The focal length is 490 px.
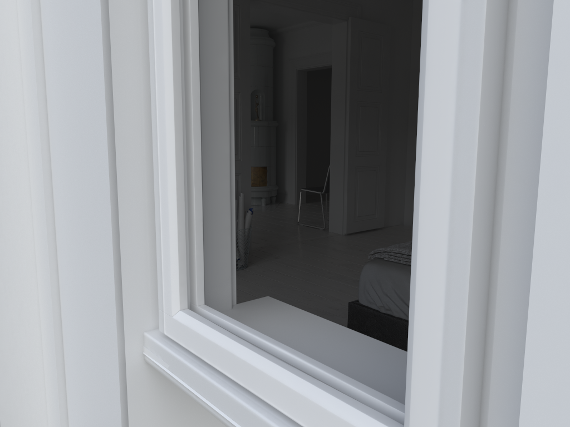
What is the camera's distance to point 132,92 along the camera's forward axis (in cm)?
67

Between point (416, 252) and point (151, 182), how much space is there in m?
0.45

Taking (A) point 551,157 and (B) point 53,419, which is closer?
(A) point 551,157

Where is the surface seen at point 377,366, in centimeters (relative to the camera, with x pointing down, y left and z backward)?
(19, -12, -61)

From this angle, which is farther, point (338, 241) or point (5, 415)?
point (338, 241)

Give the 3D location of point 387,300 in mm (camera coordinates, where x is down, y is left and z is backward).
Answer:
(393, -455, -2185)

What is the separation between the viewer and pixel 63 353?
1.62m

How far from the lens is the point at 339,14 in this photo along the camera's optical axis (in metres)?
5.14

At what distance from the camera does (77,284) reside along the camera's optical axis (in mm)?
1438

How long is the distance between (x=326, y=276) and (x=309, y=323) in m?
3.21

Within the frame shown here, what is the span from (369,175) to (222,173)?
5.03 m

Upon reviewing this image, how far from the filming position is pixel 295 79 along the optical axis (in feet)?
25.5

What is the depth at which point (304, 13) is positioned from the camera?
4899 millimetres

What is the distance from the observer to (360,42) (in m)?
5.33

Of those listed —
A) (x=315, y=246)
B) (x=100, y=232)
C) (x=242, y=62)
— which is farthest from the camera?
(x=315, y=246)

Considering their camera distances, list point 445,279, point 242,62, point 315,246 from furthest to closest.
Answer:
point 315,246
point 242,62
point 445,279

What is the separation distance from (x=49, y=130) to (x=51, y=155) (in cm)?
8

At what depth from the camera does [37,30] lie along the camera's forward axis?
146 centimetres

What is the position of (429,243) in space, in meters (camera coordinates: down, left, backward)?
(0.02, -0.10, -0.34)

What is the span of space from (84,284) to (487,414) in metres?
1.26

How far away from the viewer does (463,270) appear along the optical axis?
33 centimetres

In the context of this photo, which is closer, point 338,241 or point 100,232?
point 100,232

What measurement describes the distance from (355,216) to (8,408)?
4340 millimetres
